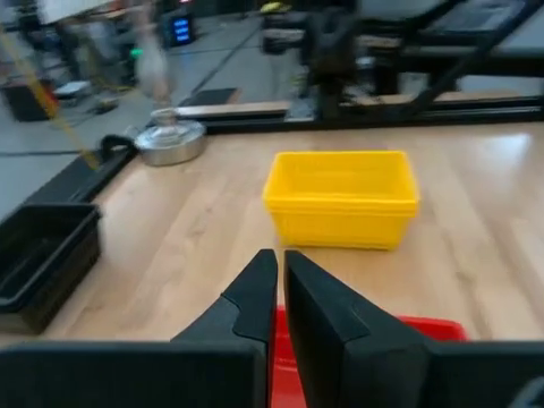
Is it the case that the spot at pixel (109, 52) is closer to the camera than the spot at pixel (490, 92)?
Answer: no
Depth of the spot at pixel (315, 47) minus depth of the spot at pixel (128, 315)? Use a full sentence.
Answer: Behind the spot at pixel (128, 315), at a greater camera distance, sits the spot at pixel (315, 47), by 4.0 in.
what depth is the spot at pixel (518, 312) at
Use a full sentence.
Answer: From the lens, the spot at pixel (518, 312) is about 13.0 in away.
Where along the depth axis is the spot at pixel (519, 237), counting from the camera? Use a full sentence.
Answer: The spot at pixel (519, 237) has a depth from the camera of 16.2 in.
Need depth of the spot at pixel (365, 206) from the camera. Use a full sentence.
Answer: The camera sees the spot at pixel (365, 206) at a depth of 14.8 in.
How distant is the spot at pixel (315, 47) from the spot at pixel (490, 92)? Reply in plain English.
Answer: Straight-line distance, the spot at pixel (490, 92) to the spot at pixel (315, 47): 19.1 in.
